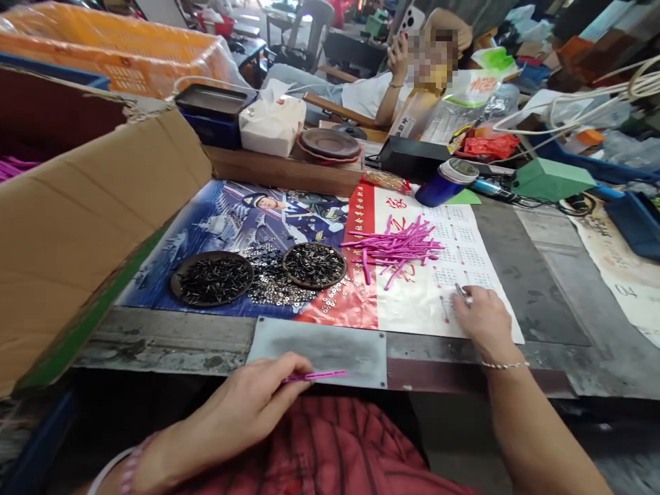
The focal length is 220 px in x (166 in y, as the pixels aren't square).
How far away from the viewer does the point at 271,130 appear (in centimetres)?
36.2

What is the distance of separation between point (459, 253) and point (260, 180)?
496 mm

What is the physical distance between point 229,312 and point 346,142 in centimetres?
47.0

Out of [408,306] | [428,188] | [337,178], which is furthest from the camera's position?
[428,188]

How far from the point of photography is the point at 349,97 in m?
1.152

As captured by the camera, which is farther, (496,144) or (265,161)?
(496,144)

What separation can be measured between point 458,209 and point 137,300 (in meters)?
0.724

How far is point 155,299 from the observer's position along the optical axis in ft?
1.027

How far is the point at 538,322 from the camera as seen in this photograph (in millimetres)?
445

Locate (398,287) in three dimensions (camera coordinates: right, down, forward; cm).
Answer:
(12.8, 9.9, 40.9)

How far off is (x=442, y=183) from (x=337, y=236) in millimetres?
312

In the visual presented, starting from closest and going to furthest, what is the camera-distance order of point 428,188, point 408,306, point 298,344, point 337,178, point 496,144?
point 298,344 < point 408,306 < point 337,178 < point 428,188 < point 496,144

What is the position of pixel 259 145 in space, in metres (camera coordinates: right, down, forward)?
(-0.127, -0.245, 0.388)

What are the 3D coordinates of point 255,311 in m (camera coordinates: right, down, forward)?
(-0.115, 0.131, 0.329)

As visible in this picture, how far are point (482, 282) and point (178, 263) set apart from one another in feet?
1.916

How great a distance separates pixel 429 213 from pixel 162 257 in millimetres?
583

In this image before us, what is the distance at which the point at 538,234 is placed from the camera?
0.604 metres

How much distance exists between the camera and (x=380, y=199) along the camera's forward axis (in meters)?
0.546

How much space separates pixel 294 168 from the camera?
0.439 meters

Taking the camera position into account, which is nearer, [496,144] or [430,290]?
[430,290]

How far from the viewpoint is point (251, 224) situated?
426mm

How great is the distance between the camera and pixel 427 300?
0.407 metres

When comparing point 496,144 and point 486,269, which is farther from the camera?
point 496,144
